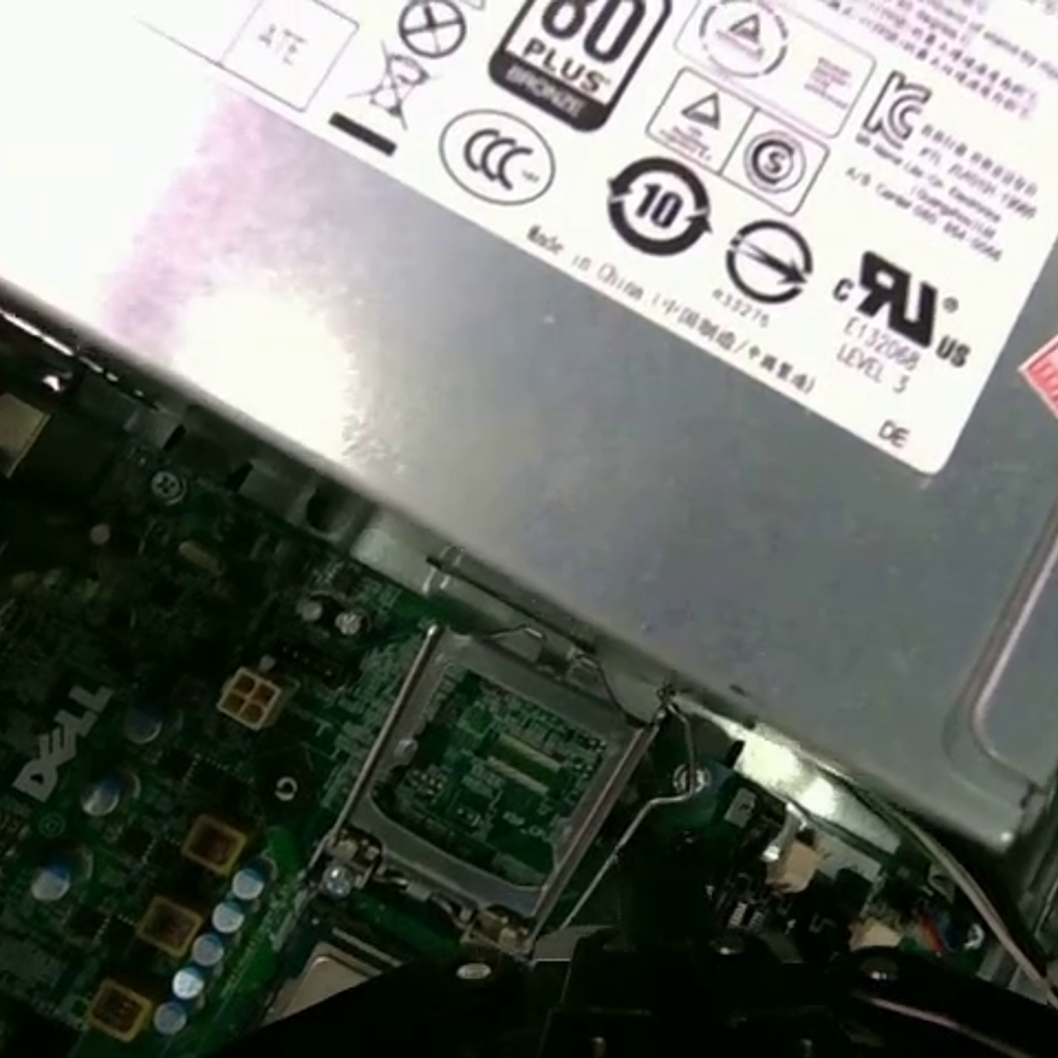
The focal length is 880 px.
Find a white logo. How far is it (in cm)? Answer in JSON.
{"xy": [40, 776], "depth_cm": 18.3}
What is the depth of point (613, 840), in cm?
19.1
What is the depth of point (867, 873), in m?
0.195
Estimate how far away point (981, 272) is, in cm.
6.0
